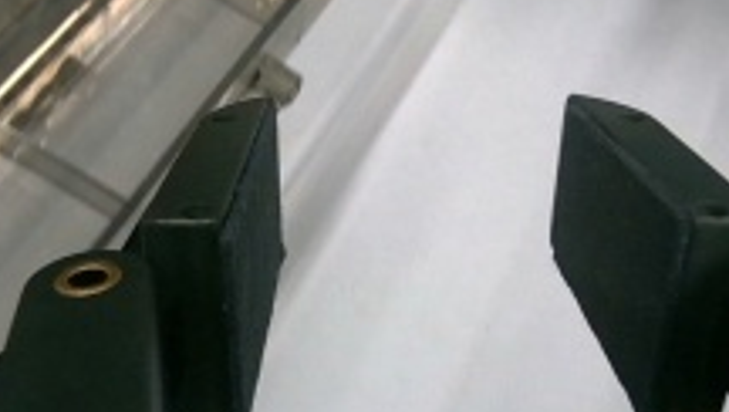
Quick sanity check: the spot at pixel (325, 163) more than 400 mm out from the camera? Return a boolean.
False
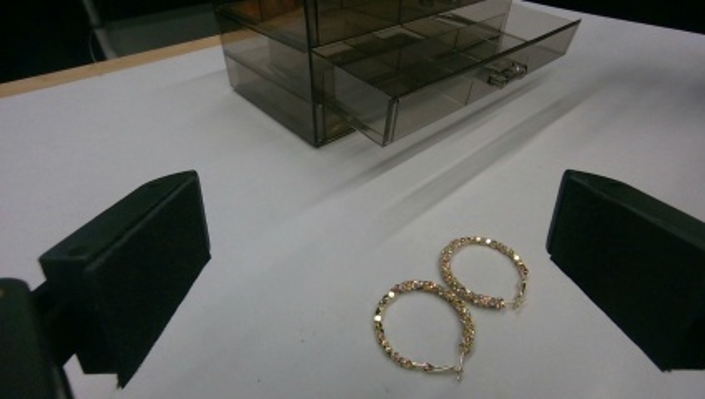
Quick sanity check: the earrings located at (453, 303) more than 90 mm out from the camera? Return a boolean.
True
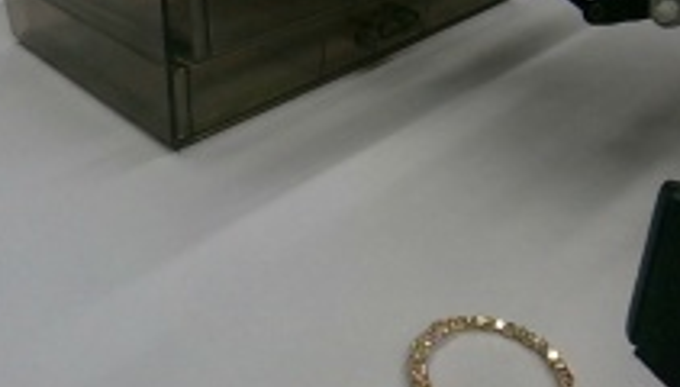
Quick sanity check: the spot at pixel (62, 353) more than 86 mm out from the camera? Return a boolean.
True
